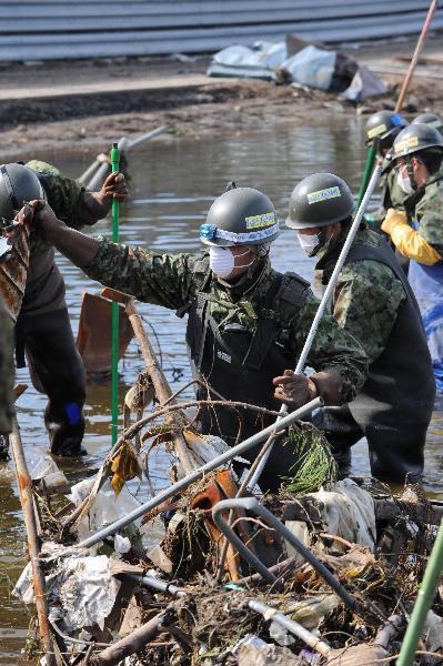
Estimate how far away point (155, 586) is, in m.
4.973
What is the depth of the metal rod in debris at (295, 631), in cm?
456.6
